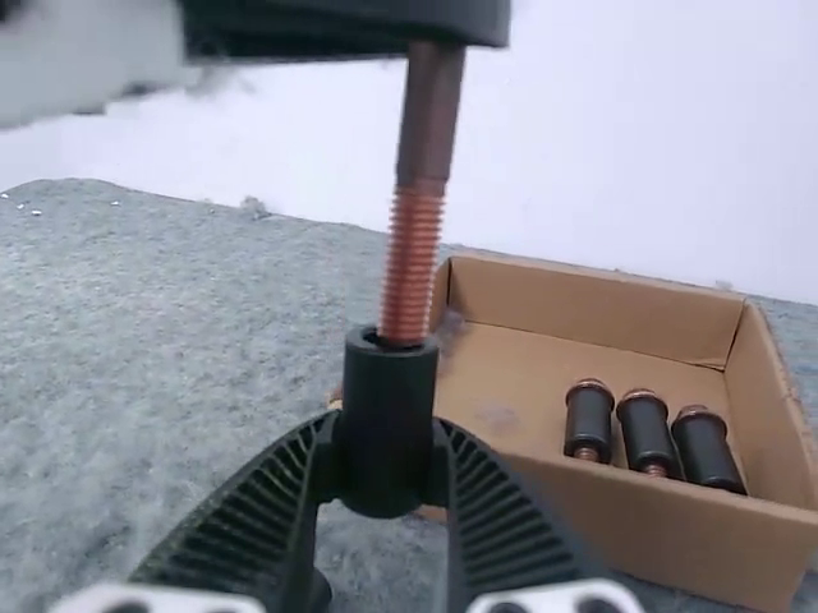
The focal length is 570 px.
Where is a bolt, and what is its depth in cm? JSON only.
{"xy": [412, 256], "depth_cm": 10.8}
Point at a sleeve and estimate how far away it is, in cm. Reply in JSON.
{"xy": [386, 395], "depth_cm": 10.8}
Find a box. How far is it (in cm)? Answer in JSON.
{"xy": [600, 308], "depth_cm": 32.5}
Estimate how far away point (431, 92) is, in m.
0.100
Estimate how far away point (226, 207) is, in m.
0.541
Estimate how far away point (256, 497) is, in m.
0.093
